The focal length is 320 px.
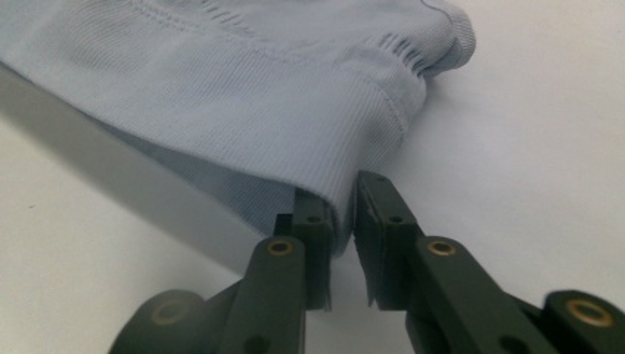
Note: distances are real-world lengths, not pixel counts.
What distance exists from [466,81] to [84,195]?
8.54 inches

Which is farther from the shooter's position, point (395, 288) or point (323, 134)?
point (323, 134)

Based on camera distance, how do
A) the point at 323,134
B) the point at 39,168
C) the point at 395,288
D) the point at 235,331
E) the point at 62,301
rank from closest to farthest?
the point at 235,331
the point at 395,288
the point at 323,134
the point at 62,301
the point at 39,168

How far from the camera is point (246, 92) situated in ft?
0.410

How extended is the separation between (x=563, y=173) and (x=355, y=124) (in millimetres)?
131

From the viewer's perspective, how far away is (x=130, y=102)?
13.4cm

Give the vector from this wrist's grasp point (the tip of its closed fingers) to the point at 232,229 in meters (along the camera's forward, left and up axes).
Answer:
(0.019, 0.042, -0.015)

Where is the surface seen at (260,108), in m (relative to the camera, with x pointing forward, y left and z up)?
(0.114, 0.018, 0.024)

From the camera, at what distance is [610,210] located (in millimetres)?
151

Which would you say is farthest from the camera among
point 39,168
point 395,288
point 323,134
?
point 39,168

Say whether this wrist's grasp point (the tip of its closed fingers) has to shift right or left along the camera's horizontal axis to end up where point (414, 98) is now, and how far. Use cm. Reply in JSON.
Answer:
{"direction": "right", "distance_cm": 3.4}

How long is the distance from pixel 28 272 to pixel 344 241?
0.123 metres

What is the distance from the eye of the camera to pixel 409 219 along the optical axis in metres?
0.075

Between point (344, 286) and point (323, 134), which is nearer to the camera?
point (323, 134)

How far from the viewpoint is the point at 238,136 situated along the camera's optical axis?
10.3 cm

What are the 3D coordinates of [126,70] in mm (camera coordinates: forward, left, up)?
(148, 87, 49)

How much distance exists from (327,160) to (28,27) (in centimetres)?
17.8

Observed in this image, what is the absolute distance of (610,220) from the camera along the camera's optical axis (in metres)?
0.148

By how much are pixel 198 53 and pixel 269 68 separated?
0.120 feet

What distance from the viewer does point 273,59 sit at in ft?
0.442

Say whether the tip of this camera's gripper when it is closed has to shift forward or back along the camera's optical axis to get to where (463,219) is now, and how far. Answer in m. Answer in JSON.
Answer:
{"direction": "forward", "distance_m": 0.033}

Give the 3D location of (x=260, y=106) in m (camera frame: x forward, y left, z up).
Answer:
(0.114, 0.018, 0.025)

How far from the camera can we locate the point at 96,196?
0.143 meters

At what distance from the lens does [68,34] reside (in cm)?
15.4

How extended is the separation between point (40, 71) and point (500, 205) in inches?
9.00

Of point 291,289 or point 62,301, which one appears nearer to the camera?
point 291,289

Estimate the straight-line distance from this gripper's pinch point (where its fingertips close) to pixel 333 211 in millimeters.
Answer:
23
